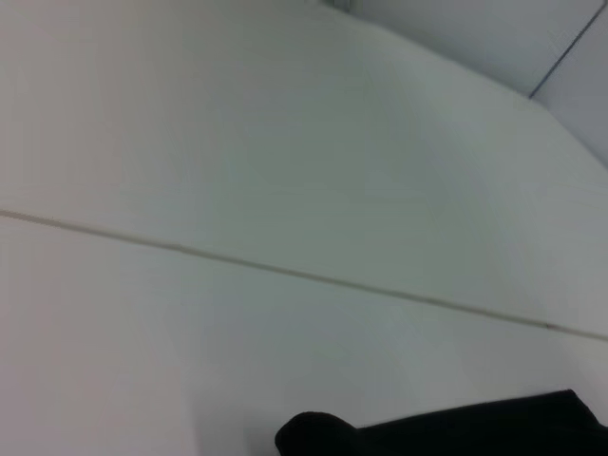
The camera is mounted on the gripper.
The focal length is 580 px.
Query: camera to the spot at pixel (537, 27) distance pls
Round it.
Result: 96cm
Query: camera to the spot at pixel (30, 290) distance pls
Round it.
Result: 22cm
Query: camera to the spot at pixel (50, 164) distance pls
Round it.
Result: 28cm
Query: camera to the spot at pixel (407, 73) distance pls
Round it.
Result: 75cm
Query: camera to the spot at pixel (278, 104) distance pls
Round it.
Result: 48cm
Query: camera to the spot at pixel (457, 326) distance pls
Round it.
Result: 36cm
